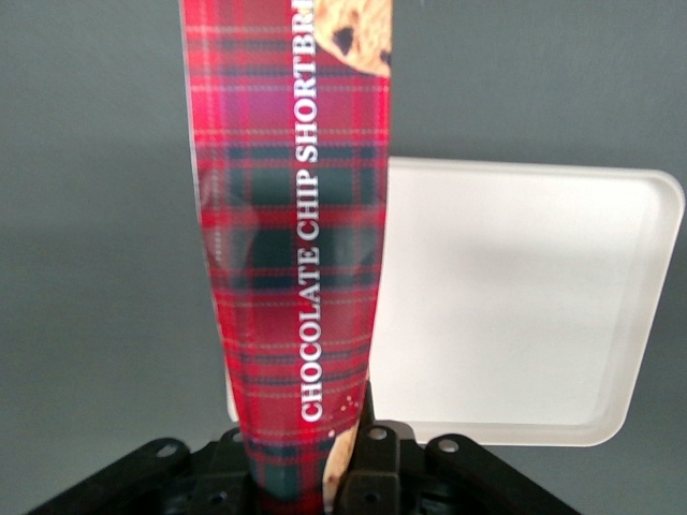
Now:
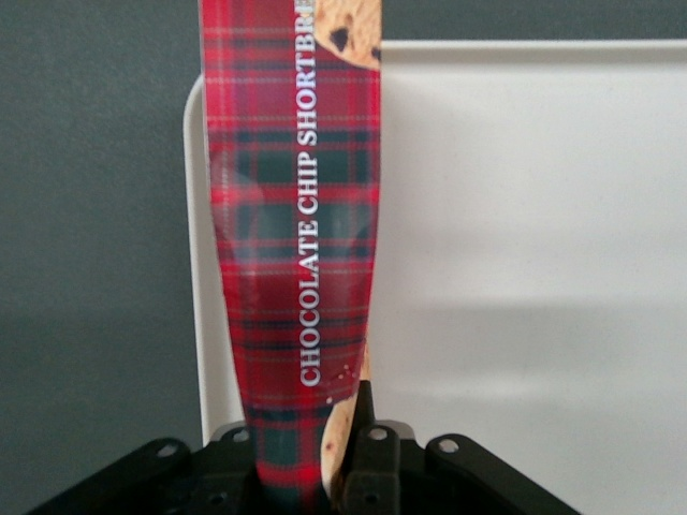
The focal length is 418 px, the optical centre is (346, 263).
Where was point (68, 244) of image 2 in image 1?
[175, 256]
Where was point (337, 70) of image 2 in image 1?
moved
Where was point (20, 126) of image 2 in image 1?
[154, 199]
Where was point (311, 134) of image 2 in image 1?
moved
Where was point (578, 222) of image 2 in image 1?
[429, 262]
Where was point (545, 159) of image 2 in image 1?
[414, 231]
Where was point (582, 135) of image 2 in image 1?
[433, 220]
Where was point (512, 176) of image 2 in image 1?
[396, 238]
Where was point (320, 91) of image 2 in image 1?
moved
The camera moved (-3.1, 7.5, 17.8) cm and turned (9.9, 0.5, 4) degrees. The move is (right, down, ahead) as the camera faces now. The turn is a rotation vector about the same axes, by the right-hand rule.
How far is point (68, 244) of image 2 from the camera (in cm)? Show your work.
In image 1: (175, 256)
Lens distortion: small
Without the rotation = (175, 256) rotated by (-9.9, -0.5, -4) degrees = (171, 341)
Disparity in x = 171 - 68 = 103 px
Pixels from centre = 171 - 346 = -175 px
Depth = (focal length * move right - pixels from centre * move ahead) / disparity = (418 * (-3.1) - (-175) * 17.8) / 103 = (-1295.8 - (-3115)) / 103 = 1819.2 / 103 = 17.7 cm
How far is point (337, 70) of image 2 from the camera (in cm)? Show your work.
In image 1: it moved, so can't triangulate
Depth ≈ 7.0 cm
